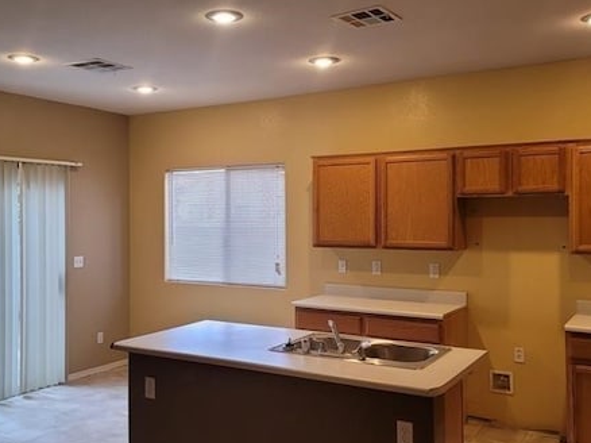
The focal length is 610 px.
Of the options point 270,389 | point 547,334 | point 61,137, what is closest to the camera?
point 270,389

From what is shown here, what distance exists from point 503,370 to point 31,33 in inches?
154

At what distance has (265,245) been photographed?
5641 millimetres

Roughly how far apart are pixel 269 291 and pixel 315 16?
2940mm

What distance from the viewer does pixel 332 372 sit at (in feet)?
8.69

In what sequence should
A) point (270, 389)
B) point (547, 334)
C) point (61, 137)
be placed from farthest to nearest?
point (61, 137) → point (547, 334) → point (270, 389)

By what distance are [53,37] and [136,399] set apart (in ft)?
7.00

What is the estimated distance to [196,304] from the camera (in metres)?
6.01

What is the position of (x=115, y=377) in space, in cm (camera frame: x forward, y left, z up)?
(581, 174, -150)

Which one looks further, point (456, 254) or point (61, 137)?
point (61, 137)

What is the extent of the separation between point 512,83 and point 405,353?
7.67 feet

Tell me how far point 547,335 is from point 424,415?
7.38 ft

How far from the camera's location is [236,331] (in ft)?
11.7

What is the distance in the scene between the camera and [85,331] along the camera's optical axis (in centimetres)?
586

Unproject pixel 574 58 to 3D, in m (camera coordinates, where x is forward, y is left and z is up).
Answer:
(4.22, -1.88, 1.10)

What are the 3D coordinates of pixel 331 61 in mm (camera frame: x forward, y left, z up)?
(4185, -243, 1096)

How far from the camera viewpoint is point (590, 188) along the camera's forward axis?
3.99m

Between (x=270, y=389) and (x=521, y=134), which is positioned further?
(x=521, y=134)

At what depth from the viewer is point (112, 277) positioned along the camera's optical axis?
244 inches

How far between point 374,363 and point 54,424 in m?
2.87

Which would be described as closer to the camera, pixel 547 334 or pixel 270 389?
pixel 270 389

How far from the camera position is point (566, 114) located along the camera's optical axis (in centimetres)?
430

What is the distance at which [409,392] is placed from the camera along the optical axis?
7.90ft
